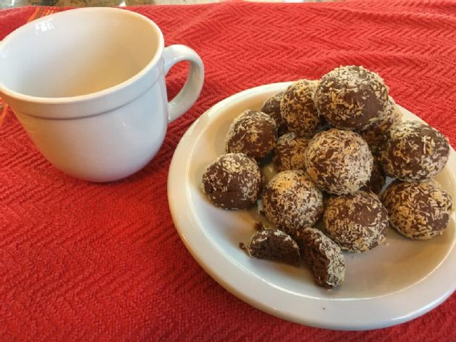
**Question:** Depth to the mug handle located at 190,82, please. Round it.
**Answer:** about 39cm

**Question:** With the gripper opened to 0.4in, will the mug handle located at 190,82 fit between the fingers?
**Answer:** no

